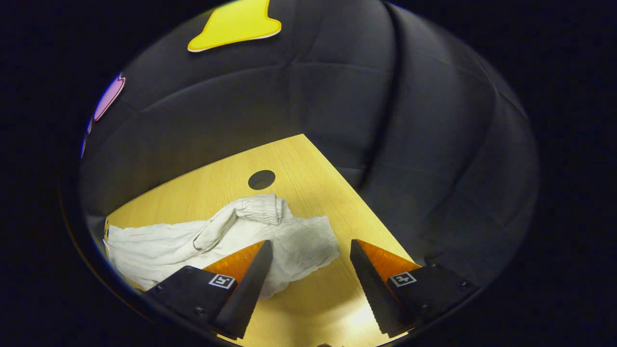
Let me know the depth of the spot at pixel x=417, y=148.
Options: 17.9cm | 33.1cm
33.1cm
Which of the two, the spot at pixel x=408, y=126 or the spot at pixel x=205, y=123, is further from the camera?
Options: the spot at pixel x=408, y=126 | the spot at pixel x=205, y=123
the spot at pixel x=408, y=126
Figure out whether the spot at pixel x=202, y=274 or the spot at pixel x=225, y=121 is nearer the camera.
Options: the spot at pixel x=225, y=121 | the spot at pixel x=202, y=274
the spot at pixel x=202, y=274
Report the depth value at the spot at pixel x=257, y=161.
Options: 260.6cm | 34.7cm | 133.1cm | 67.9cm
34.7cm
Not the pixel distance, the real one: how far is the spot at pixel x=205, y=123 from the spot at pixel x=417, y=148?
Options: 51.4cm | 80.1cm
51.4cm
